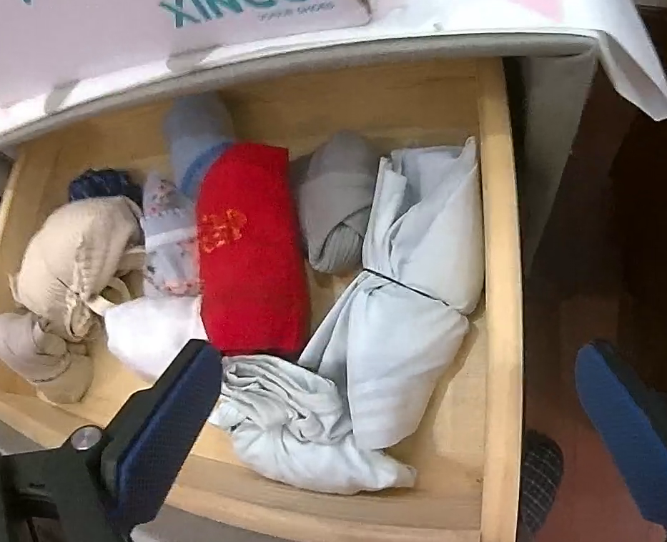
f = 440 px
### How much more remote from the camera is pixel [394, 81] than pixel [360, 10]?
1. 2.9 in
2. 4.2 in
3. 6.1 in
3

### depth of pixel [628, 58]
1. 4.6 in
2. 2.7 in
1

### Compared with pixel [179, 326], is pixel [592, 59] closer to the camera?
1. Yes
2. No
1

